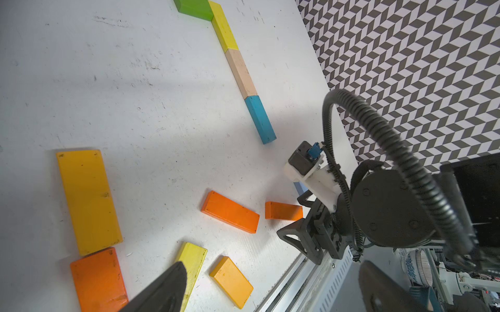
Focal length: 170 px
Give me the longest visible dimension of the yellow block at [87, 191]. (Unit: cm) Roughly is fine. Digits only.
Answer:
9
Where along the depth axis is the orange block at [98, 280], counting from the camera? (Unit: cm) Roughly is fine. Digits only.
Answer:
16
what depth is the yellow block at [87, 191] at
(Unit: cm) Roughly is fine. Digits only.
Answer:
17
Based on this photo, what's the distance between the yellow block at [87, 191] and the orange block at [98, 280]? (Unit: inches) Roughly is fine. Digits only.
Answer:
3
